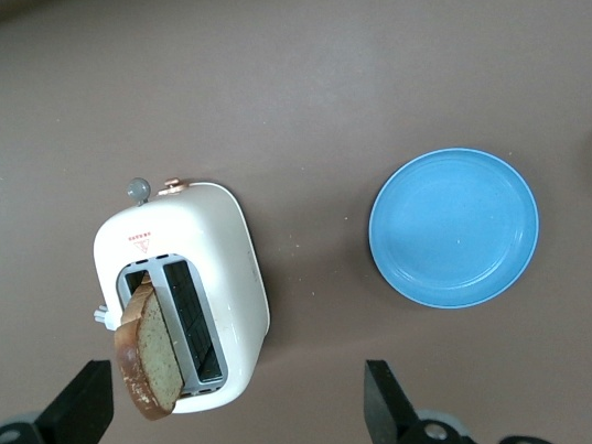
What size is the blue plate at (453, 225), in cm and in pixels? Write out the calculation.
Physical size: about 20.0 cm
Opposite edges: (369, 228), (538, 228)
Size in pixels = 538 - 369 = 169 px
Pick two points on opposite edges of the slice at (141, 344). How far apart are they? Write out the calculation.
Physical size: about 10.4 cm
Opposite edges: (128, 303), (165, 414)
Size in pixels = sqrt((165 - 128)^2 + (414 - 303)^2) = 117 px
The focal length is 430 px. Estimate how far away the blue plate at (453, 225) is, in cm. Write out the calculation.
Depth = focal length * physical size / size in pixels = 430 * 20.0 / 169 = 50.9 cm
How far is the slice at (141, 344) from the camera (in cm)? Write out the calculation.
Depth = focal length * physical size / size in pixels = 430 * 10.4 / 117 = 38.2 cm
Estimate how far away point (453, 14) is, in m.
0.496
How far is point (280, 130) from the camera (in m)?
0.542
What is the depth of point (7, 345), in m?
0.644
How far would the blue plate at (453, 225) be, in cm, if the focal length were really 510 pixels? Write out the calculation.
Depth = focal length * physical size / size in pixels = 510 * 20.0 / 169 = 60.4 cm
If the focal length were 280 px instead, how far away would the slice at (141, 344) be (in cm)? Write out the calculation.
Depth = focal length * physical size / size in pixels = 280 * 10.4 / 117 = 24.9 cm
